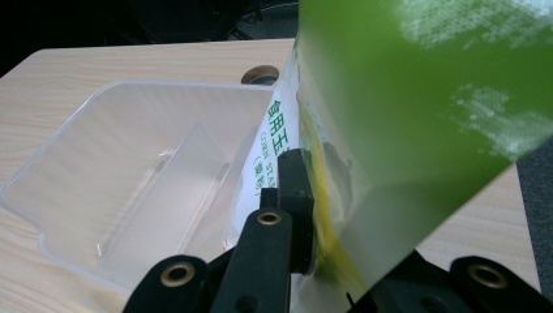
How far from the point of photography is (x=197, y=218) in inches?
9.81

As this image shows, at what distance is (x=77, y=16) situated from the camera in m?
1.261

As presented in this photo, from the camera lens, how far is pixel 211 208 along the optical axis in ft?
0.837

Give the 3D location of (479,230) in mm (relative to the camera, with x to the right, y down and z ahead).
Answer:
(142, 52, 196)

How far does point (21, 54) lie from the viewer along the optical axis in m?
1.089

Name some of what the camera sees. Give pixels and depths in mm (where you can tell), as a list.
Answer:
- bin [118,189]: 273 mm
- pouch [418,111]

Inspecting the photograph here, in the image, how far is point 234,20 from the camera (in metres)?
1.739

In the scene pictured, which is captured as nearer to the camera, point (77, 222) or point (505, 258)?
point (505, 258)

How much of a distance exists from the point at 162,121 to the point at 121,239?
0.408ft

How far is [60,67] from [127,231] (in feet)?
1.632

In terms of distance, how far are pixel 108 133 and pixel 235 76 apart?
17.5cm

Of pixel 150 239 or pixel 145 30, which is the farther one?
pixel 145 30

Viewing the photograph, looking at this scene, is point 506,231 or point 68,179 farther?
point 68,179

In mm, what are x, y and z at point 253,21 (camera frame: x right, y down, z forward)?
(-145, -875, 1836)

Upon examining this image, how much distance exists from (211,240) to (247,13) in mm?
1853

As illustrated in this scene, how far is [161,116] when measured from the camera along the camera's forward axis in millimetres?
265

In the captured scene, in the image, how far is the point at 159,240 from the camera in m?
0.213

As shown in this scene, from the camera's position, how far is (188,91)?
224mm
